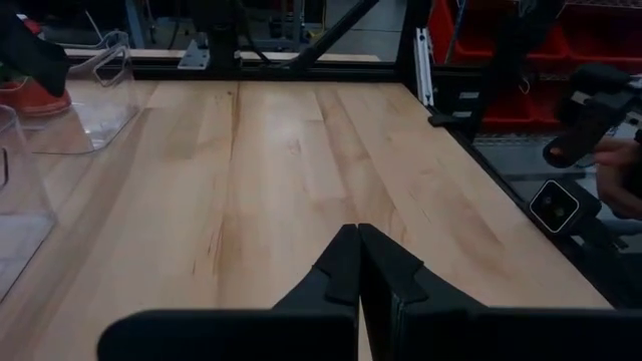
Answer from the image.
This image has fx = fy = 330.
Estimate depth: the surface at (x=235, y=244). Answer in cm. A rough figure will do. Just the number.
30
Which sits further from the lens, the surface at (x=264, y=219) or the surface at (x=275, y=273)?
surface at (x=264, y=219)
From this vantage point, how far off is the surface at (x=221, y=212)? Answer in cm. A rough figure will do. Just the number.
34
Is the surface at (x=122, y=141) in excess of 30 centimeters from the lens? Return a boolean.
true
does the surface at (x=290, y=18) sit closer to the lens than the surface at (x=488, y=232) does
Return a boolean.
false
